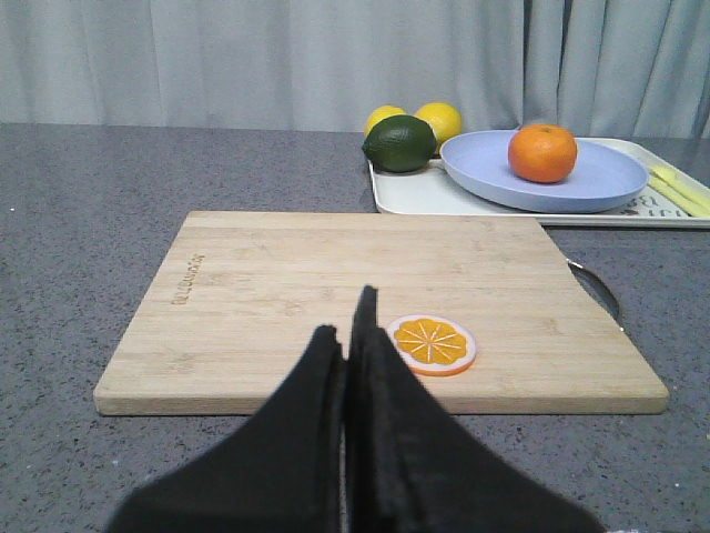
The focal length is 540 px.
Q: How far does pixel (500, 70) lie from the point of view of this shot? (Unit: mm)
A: 781 millimetres.
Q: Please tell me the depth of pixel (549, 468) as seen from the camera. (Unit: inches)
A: 11.4 inches.
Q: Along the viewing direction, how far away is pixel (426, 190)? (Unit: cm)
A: 61.9 centimetres.
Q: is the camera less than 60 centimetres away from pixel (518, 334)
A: Yes.
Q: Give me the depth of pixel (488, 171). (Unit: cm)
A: 66.1 centimetres.
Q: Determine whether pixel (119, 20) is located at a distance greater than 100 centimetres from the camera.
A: No.
